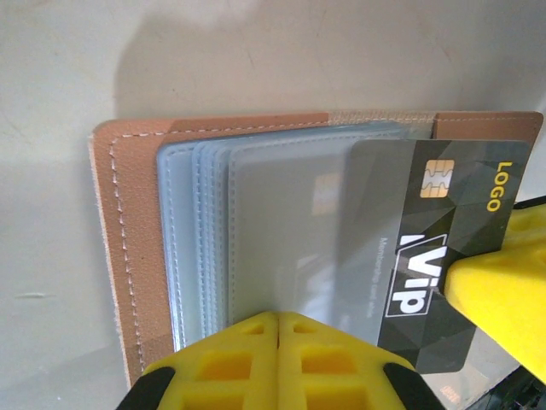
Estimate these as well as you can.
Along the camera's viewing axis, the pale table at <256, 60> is 7.8 centimeters out.
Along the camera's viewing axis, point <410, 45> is 10.2 centimeters out.
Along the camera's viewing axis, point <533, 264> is 9.2 centimeters out.
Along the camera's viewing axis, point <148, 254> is 7.4 centimeters out.
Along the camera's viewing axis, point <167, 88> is 7.0 centimeters out.
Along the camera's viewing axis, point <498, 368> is 28.5 centimeters out.
